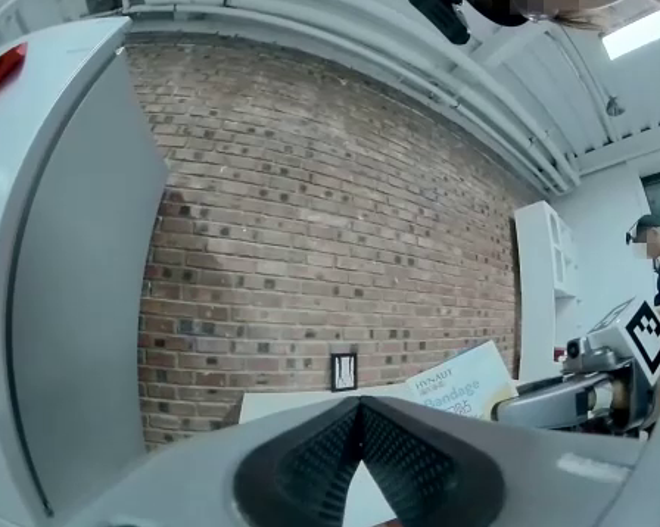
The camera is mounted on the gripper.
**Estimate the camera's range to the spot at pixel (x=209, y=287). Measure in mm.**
The depth is 752 millimeters.

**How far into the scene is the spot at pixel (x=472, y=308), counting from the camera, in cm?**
I'd estimate 115.4 centimeters.

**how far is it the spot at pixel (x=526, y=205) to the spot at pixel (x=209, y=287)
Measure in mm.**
Straight line: 2654 millimeters.

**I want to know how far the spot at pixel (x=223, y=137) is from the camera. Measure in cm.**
Its depth is about 86.8 centimeters.

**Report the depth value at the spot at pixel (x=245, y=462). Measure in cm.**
4.8 centimeters, roughly.

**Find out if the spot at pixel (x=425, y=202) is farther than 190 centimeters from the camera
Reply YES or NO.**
NO

